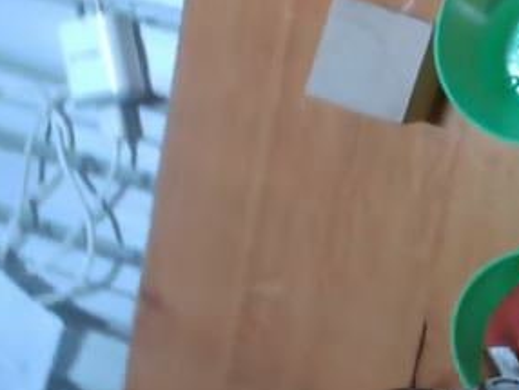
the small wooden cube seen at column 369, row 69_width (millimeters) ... 50
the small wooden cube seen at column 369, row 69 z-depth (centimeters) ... 36.2
